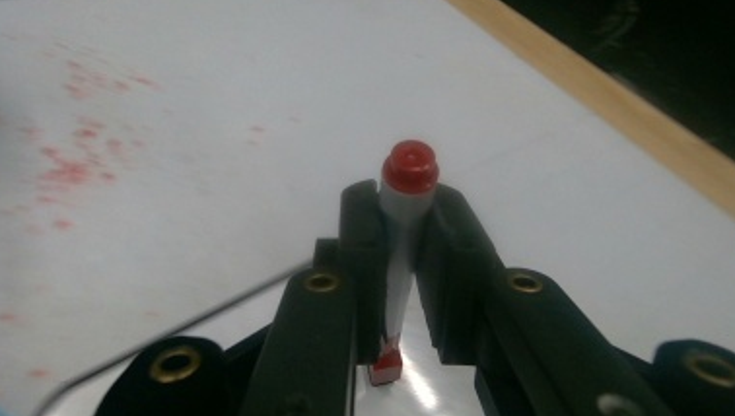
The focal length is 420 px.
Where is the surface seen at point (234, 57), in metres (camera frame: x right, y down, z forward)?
(-0.092, -0.104, 0.289)

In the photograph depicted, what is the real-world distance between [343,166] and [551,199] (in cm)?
12.5

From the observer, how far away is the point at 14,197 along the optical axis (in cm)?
19.5

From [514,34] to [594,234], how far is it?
0.253 meters

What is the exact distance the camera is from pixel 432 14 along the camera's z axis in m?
0.373

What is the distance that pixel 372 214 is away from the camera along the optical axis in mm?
92

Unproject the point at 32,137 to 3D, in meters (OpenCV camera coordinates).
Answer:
(-0.177, -0.037, 0.218)

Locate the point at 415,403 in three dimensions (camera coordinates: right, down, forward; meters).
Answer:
(0.019, 0.076, 0.164)

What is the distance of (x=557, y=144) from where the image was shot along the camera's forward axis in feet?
0.939

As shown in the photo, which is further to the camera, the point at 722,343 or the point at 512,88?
the point at 512,88

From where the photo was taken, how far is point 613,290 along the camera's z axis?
21.8 cm

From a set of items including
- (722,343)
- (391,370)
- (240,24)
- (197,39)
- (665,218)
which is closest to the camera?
(391,370)

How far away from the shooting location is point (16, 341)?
15.8cm

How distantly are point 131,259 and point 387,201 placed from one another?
0.480 ft

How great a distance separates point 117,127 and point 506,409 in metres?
0.244

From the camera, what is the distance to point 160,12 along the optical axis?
30.8 centimetres

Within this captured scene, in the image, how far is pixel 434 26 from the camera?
360 millimetres

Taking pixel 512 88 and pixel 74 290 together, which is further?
pixel 512 88

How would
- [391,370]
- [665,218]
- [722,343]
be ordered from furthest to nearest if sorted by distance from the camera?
[665,218] > [722,343] > [391,370]

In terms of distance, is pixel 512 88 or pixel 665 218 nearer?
pixel 665 218

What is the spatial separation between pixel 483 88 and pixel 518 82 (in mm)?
34

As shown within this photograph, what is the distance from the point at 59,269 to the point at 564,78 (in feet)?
1.270

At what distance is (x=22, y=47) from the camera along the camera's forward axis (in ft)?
0.854
